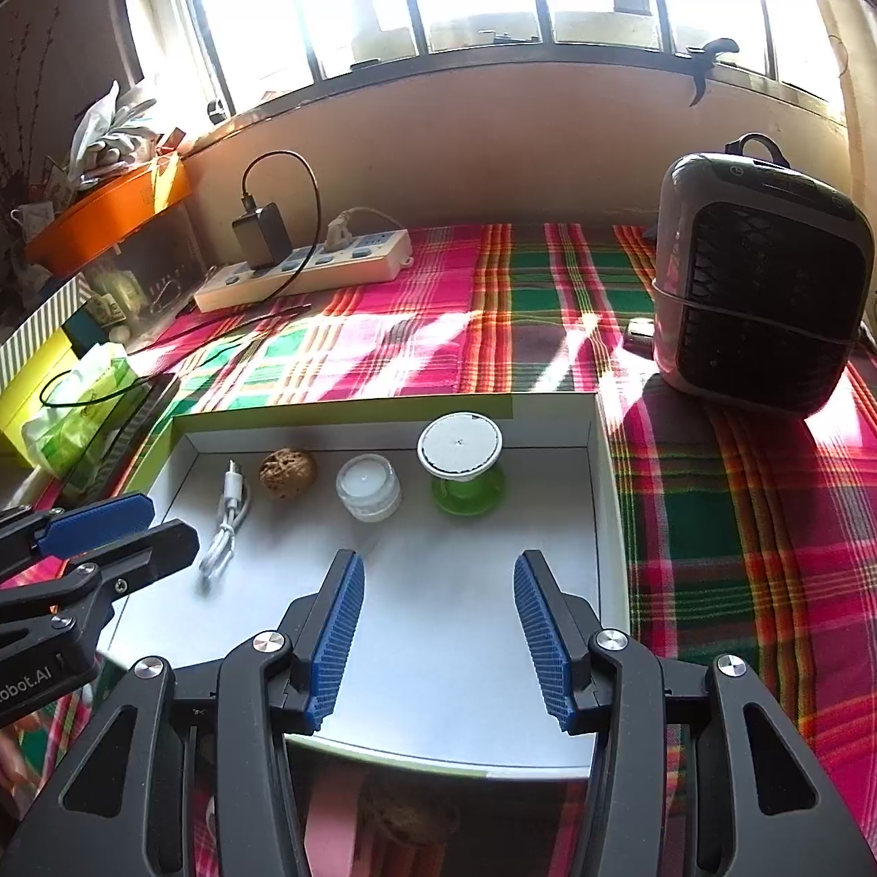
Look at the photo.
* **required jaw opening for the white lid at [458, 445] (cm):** 3.3
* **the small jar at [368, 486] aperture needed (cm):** 2.6
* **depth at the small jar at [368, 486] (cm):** 17.7
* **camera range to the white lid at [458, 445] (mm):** 165
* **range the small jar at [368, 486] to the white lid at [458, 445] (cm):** 4.3
